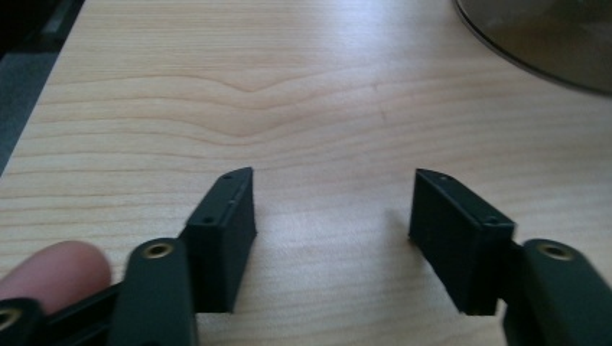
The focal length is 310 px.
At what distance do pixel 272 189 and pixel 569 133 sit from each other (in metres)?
0.130

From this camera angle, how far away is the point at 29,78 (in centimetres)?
104.3

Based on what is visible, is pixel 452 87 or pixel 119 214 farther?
pixel 452 87

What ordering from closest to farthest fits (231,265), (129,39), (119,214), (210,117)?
(231,265)
(119,214)
(210,117)
(129,39)

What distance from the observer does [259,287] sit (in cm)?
10.0

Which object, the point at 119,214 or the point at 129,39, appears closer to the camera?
the point at 119,214

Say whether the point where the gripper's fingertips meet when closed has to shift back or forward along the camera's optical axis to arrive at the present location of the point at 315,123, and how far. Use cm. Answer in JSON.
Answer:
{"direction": "forward", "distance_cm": 2.0}

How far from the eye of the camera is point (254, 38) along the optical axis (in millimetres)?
159

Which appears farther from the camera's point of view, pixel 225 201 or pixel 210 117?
pixel 210 117

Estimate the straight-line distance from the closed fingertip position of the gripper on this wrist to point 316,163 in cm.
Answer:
1.6

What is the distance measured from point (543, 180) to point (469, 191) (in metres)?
0.067

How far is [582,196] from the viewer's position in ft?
0.392

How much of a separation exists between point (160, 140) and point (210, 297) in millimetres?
79

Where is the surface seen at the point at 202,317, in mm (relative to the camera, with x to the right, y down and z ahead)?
(-31, 44, 94)

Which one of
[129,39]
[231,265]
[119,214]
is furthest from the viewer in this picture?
[129,39]

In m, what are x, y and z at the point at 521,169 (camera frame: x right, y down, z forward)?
(0.087, -0.002, 0.125)

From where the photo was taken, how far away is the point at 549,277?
57 mm

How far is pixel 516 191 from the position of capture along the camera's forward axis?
120 millimetres

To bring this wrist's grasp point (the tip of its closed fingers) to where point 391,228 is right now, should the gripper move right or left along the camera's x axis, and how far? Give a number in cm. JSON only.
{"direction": "right", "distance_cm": 2.1}

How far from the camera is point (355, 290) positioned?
3.94 inches

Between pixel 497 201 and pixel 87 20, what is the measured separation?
21.3 centimetres

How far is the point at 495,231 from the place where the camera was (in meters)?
0.066

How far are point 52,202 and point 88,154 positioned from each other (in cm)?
2.1

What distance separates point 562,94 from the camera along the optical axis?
0.146 meters

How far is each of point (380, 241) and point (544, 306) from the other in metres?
0.058

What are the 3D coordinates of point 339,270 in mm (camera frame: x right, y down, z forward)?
(11, 32, 103)

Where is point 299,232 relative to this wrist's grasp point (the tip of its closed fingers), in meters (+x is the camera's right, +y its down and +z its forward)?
(-0.012, 0.013, -0.004)
